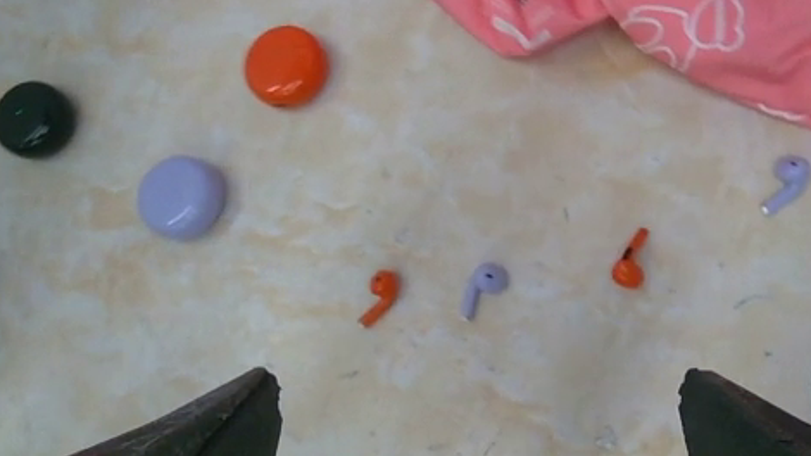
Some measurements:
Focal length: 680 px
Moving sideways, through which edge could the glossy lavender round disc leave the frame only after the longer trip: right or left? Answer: right
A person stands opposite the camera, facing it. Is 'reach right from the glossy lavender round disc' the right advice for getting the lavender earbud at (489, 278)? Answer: no
